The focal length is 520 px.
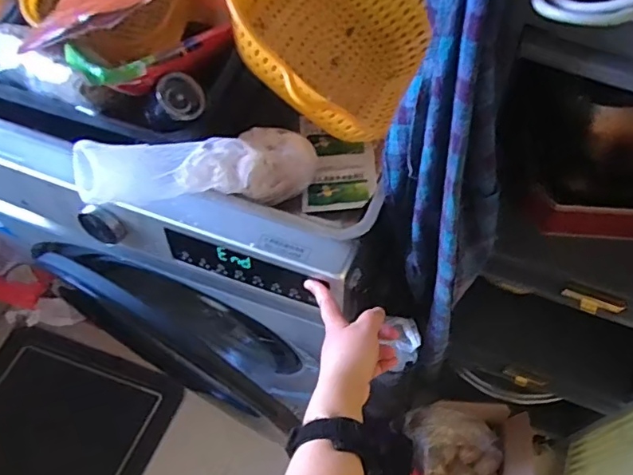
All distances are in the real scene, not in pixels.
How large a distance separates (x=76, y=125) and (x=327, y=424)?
0.41m

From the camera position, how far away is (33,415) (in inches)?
67.38

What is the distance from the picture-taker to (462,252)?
20.28 inches

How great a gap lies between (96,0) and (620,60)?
456 mm

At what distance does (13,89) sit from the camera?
1.992ft

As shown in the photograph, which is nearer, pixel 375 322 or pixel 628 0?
pixel 628 0

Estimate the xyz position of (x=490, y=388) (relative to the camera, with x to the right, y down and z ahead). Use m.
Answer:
(0.347, 0.298, 0.965)

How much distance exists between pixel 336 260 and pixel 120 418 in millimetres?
1647

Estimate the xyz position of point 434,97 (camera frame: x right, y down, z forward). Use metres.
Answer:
(0.098, -0.110, 0.430)

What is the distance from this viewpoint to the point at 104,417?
1903mm

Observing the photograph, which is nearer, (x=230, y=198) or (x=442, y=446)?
(x=230, y=198)

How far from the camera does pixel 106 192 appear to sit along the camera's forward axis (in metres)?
0.48

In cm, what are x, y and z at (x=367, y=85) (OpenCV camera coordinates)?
(7.0, -18.2, 67.3)

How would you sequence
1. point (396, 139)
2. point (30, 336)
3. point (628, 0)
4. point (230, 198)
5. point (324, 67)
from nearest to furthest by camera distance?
1. point (628, 0)
2. point (396, 139)
3. point (230, 198)
4. point (324, 67)
5. point (30, 336)

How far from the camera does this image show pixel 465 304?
3.119 feet

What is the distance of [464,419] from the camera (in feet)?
3.78

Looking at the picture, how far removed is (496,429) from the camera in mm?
1214

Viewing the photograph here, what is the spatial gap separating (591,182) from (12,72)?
0.65 m

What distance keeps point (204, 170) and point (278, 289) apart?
0.559ft

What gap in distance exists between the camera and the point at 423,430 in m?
1.23

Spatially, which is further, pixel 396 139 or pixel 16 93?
pixel 16 93

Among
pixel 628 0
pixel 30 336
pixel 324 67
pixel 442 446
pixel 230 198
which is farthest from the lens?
pixel 30 336

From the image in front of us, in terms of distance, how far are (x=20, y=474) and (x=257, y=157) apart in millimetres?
1639
